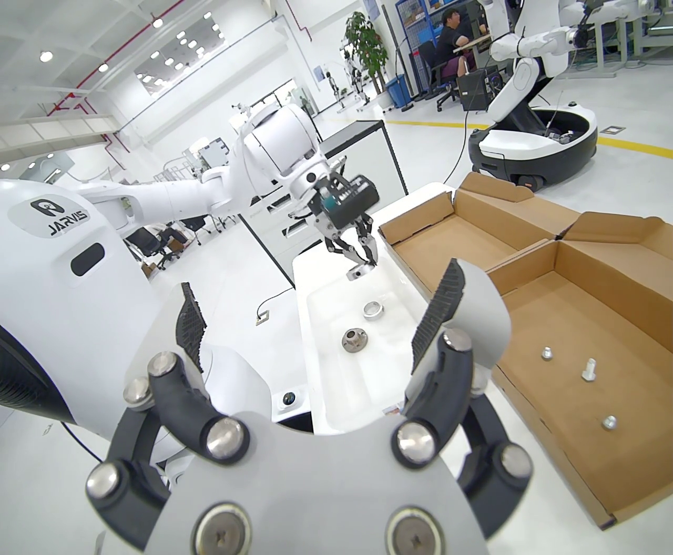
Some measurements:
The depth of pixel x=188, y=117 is 5.73 m.
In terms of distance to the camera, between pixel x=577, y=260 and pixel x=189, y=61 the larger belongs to pixel x=189, y=61.
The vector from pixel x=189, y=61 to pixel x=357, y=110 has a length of 3.85 m.
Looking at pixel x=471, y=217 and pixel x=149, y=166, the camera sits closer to pixel x=471, y=217.
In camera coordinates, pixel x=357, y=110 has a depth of 5.27 m.
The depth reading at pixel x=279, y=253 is 1.24 m.
